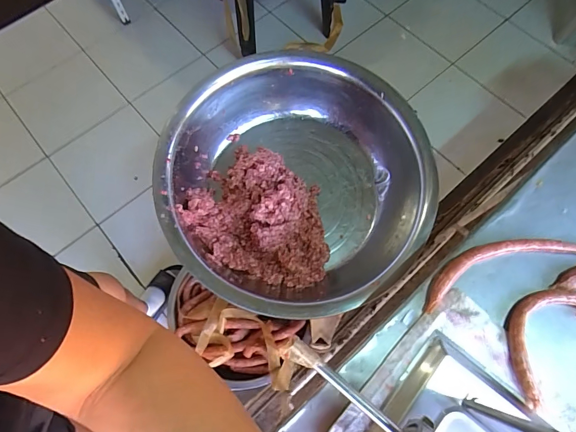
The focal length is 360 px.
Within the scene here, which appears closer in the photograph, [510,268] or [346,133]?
[510,268]

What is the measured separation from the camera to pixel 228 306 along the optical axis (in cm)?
104.7

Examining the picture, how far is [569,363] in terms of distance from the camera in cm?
54.6

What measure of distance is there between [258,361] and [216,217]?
0.490 m

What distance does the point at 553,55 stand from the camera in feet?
4.829

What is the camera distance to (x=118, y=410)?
9.89 inches

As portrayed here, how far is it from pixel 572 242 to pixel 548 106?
1151 mm

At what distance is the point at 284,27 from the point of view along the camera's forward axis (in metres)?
1.634

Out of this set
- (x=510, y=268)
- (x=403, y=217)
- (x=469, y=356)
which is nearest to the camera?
(x=469, y=356)

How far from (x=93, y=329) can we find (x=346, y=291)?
21.84 inches

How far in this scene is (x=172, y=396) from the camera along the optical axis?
0.847 ft

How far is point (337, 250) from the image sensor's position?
0.868 metres

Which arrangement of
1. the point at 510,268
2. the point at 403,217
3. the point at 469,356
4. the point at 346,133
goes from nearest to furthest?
the point at 469,356 → the point at 510,268 → the point at 403,217 → the point at 346,133

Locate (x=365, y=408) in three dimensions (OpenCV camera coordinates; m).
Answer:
(0.099, 0.245, 0.455)

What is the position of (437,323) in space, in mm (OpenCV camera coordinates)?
(236, 169, 562)

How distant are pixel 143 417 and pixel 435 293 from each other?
1.552 feet

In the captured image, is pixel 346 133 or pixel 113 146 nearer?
pixel 346 133

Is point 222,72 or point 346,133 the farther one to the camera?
point 346,133

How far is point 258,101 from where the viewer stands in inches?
35.21

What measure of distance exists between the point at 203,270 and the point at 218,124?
38.5 centimetres

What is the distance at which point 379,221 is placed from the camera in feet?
2.874

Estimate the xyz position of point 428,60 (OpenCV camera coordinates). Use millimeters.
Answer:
(591, -655, 1502)

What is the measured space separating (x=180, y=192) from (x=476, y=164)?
44.79 inches
